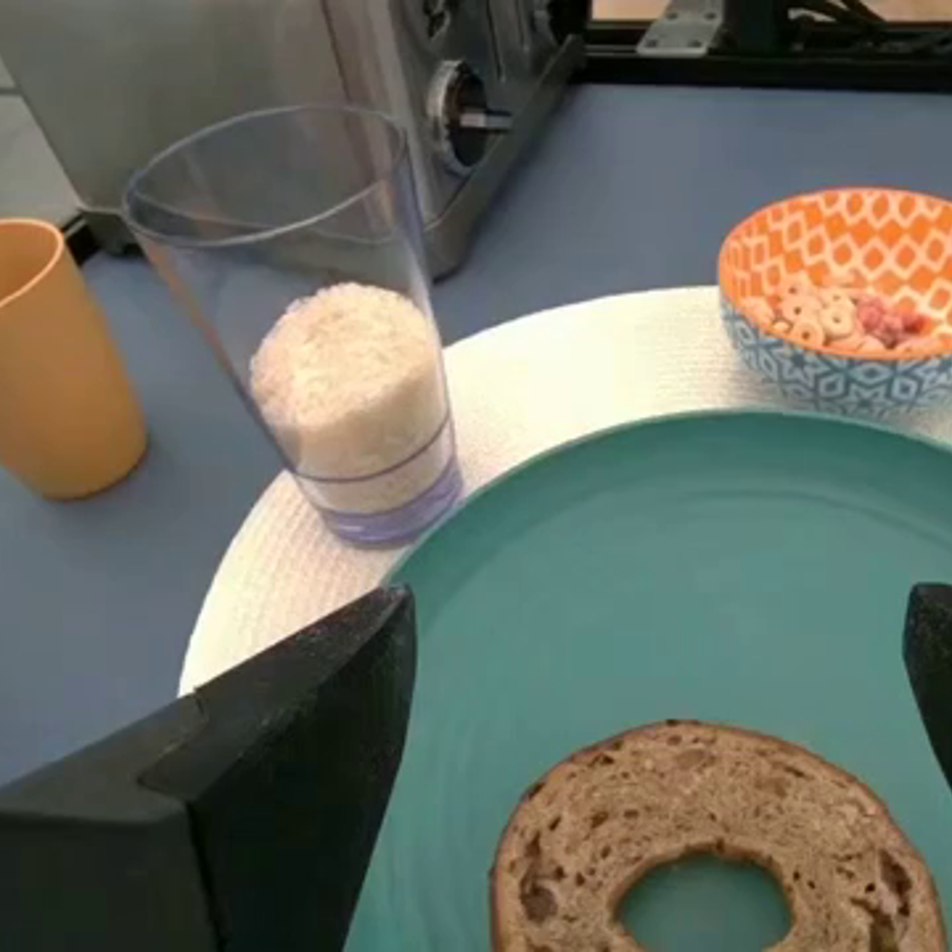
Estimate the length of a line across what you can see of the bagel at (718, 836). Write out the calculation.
True size ≈ 10.4 cm
Endpoints: (503, 836), (905, 836)
Apparent size = 905 − 503 = 402 px
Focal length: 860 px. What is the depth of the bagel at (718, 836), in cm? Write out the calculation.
Depth = focal length × true size ÷ apparent size = 860 × 10.4 ÷ 402 = 22.2 cm
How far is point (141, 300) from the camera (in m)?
0.504
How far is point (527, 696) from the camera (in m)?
0.284
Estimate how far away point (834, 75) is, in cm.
60.1
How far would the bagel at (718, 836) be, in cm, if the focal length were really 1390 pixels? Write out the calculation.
Depth = focal length × true size ÷ apparent size = 1390 × 10.4 ÷ 402 = 36.0 cm
